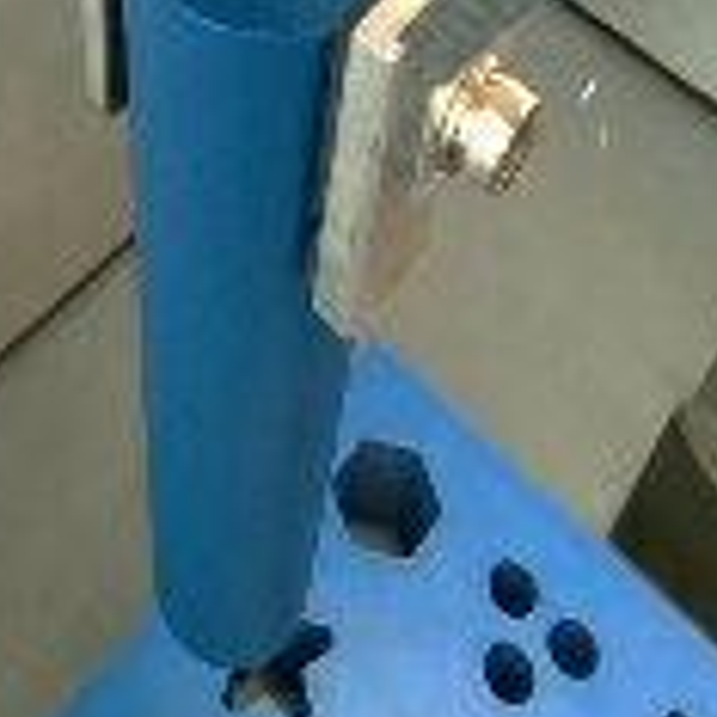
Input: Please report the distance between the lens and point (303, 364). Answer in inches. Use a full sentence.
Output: The camera is separated from point (303, 364) by 6.1 inches.
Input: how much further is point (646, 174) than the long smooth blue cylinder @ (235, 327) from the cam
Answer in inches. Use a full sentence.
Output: Depth-wise, point (646, 174) exceeds the long smooth blue cylinder @ (235, 327) by 16.8 inches.
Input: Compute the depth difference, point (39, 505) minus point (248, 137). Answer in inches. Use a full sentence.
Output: Seen from the camera, point (39, 505) lies further off than point (248, 137) by about 11.7 inches.
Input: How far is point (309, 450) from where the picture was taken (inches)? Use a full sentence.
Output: The distance from the camera to point (309, 450) comes out to 6.8 inches.
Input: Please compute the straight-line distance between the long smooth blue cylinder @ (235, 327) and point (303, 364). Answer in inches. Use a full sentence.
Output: A straight line from the long smooth blue cylinder @ (235, 327) to point (303, 364) would be 0.6 inches long.
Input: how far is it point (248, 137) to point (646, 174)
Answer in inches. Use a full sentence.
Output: In the real scene, point (248, 137) and point (646, 174) are separated by 19.1 inches, point to point.
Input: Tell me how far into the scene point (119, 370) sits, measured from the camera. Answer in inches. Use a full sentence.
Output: Point (119, 370) appears at a camera distance of 18.0 inches.
